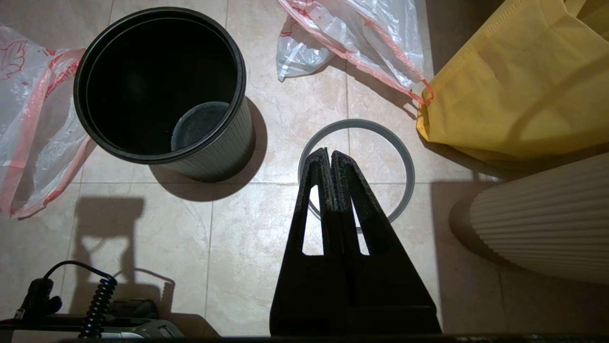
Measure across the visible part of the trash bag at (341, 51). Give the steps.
Physical span ≈ 31.9 cm
Endpoints: (277, 51), (422, 51)
Span in the image = 422 − 277 = 145 px
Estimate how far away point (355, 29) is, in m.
0.619
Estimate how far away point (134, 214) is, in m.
0.660
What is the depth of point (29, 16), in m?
0.782
